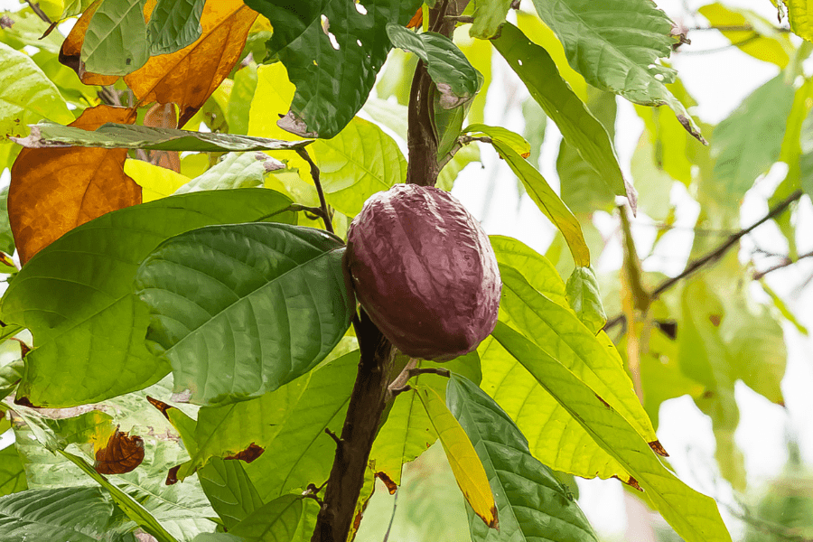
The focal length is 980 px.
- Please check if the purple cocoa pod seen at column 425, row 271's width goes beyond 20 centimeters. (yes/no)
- no
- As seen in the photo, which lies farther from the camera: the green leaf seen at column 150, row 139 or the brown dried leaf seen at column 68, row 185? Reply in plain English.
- In this photo, of the green leaf seen at column 150, row 139 and the brown dried leaf seen at column 68, row 185, the more distant one is the brown dried leaf.
